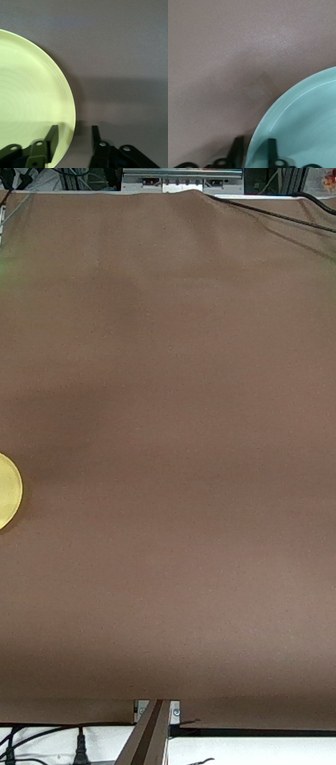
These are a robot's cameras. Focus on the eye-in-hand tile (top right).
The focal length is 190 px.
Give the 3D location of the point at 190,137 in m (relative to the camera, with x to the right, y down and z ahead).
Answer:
(-0.050, 0.044, 0.154)

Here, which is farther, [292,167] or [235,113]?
[235,113]

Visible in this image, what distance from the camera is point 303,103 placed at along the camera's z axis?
0.149 meters

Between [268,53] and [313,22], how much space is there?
0.041m

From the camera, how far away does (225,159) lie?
0.125 m

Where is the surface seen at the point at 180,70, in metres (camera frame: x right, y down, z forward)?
(-0.056, -0.011, 0.149)

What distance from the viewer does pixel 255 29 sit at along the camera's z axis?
0.140 m

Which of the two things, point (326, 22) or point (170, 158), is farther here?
point (170, 158)

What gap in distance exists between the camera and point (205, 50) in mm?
146

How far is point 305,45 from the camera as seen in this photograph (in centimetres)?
13.7

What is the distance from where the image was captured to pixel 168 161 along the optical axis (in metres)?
0.158

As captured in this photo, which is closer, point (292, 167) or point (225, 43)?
point (292, 167)

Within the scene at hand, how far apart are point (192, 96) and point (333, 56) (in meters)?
0.115

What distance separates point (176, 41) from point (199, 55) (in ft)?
0.071

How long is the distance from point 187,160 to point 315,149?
10.6 cm

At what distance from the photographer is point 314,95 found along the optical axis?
148 millimetres

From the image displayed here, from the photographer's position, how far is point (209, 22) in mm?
143

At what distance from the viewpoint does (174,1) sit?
144 mm

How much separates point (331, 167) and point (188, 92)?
133mm

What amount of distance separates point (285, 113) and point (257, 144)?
0.033 metres

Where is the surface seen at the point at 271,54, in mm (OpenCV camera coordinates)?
(15, -23, 141)
